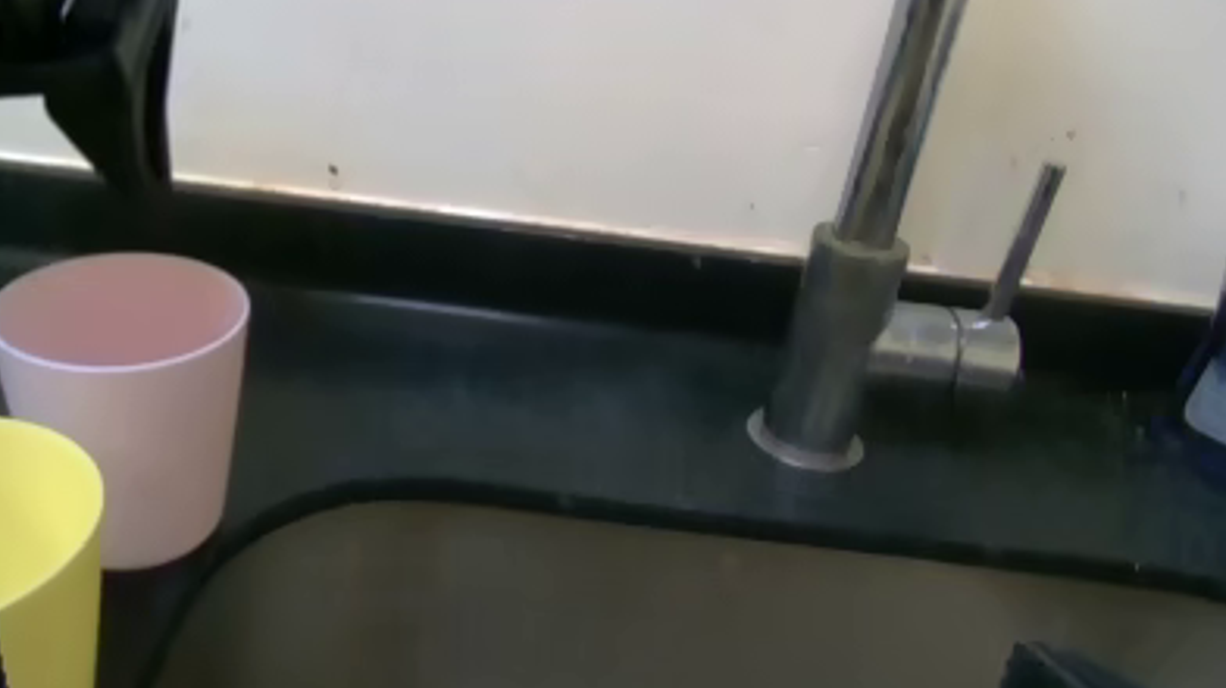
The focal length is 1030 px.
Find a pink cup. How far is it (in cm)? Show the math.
Position in the image: (114, 329)
Edge pixels: (117, 254), (117, 567)
Apparent span = 567 - 254 = 313 px
Physical span ≈ 10.3 cm
Distance = focal length × physical span / apparent span = 1030 × 10.3 / 313 = 33.9 cm
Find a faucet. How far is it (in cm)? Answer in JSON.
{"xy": [864, 336], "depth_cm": 40.0}
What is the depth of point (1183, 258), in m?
0.510
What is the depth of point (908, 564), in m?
0.393
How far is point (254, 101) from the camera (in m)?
0.496
